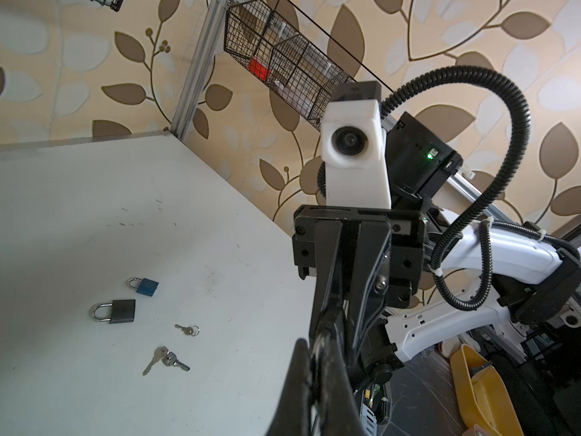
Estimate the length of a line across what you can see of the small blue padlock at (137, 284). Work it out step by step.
Physical size ≈ 4.8 cm
Endpoints: (126, 281), (155, 289)
Apparent size = √((155 − 126)² + (289 − 281)²) = 30 px
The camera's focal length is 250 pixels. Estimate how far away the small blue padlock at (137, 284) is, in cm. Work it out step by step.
Depth = focal length × physical size / apparent size = 250 × 4.8 / 30 = 40.0 cm
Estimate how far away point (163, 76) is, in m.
0.650
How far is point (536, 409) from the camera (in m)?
0.992
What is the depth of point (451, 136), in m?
0.604
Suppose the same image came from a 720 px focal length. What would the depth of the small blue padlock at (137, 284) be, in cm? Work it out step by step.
Depth = focal length × physical size / apparent size = 720 × 4.8 / 30 = 115.2 cm
